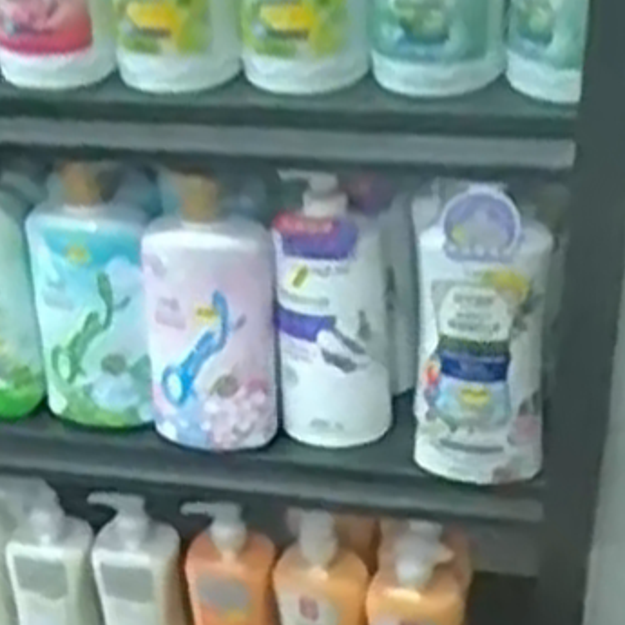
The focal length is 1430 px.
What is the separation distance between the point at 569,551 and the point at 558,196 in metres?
0.34

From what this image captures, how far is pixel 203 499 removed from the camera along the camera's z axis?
139.7 cm

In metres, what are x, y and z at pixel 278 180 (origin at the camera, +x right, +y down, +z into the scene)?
(-0.029, -0.107, 1.188)

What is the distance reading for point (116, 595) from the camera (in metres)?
1.48

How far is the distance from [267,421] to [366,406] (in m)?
0.09

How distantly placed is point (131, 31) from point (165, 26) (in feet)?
0.09

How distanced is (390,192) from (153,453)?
33.8 cm

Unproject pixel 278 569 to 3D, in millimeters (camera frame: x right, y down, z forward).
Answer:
(-34, 256, 1416)

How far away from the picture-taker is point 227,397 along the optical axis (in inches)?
48.97

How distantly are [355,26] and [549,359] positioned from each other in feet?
1.01

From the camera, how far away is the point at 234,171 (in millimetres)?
1211

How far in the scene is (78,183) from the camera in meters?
1.27

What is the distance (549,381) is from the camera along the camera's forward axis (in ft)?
3.87

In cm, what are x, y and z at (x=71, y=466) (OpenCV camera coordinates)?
(-23.3, 14.8, 136.9)

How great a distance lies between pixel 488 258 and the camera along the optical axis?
1103mm

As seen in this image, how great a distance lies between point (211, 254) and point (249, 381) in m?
0.13

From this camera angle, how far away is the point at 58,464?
4.530 ft

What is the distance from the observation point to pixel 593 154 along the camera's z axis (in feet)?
3.47
